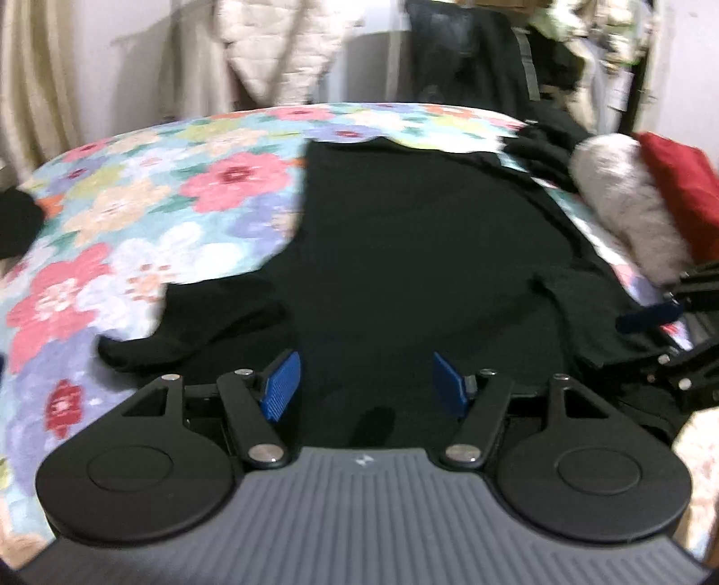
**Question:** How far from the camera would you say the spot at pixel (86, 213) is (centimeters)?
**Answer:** 35.5

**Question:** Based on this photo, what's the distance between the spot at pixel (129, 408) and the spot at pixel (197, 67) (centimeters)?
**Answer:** 107.4

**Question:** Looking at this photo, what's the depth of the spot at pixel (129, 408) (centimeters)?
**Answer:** 7.0

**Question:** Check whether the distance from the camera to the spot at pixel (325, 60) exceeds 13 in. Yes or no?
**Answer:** Yes

